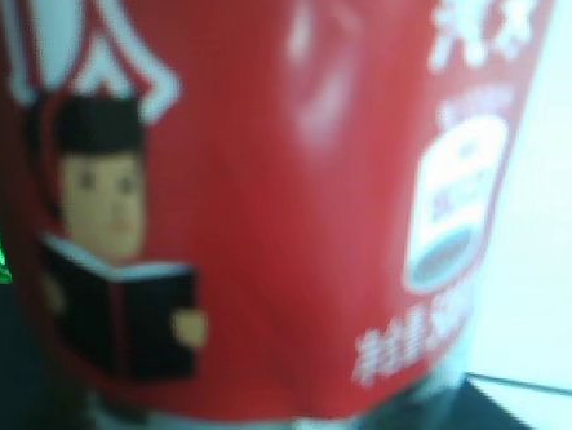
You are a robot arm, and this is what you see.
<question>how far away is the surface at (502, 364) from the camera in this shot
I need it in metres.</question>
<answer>0.423 m</answer>
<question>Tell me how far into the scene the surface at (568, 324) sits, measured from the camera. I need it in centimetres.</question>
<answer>41.2 cm</answer>
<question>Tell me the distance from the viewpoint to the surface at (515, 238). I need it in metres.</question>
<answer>0.400 m</answer>
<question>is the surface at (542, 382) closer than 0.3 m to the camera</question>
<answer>No</answer>
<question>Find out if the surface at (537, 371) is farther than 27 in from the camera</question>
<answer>No</answer>
